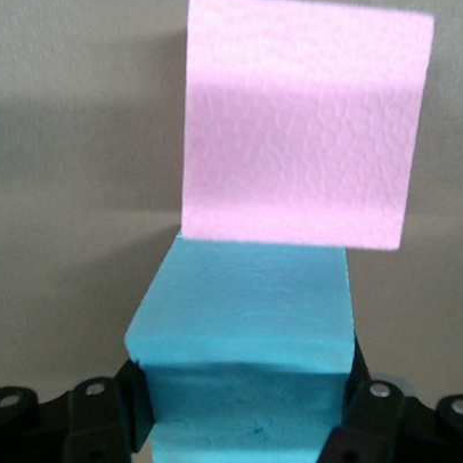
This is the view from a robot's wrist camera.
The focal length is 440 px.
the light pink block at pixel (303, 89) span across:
0.057 metres
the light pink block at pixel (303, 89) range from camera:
0.108 metres
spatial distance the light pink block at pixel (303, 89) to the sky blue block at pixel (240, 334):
0.066 metres
